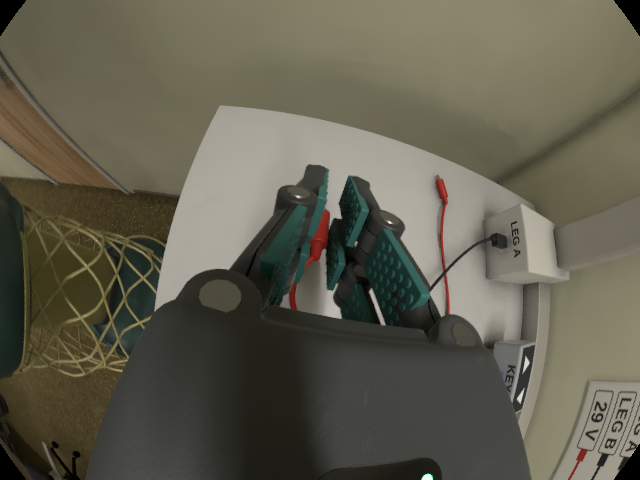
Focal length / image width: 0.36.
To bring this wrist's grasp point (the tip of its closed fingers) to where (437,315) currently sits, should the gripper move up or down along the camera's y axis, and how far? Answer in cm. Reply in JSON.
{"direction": "down", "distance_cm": 3.3}

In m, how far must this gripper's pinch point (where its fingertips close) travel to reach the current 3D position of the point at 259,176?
0.162

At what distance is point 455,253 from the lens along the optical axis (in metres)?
0.285

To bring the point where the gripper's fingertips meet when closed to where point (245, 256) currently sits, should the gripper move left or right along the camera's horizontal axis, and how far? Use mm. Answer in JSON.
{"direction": "left", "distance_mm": 23}

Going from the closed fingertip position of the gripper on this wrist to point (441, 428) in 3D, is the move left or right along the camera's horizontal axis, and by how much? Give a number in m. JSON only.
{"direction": "right", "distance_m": 0.016}

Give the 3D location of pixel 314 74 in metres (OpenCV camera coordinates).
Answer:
(-0.010, -0.295, 0.333)

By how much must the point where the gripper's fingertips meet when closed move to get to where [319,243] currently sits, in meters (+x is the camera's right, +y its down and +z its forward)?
(-0.004, 0.013, 0.014)

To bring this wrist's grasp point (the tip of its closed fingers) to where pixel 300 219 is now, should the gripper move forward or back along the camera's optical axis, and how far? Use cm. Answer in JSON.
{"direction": "back", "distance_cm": 5.7}

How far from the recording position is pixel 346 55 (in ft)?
0.939

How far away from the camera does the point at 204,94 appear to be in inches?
14.93

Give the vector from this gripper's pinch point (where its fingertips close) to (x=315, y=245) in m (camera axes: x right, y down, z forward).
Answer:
(-0.007, 0.014, 0.012)

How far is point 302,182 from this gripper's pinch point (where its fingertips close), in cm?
3.4

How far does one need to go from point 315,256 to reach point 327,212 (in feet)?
0.118

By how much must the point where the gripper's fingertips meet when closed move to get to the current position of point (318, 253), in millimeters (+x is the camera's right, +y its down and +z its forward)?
(-5, 19, 10)

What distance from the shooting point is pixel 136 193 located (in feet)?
3.039

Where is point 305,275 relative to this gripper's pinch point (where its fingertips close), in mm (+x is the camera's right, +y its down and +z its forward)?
(-19, 48, 112)

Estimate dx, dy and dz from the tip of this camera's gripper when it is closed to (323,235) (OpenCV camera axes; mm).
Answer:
(-2, 8, 15)

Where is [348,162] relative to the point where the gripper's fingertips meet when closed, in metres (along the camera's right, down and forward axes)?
(0.033, -0.090, 0.156)
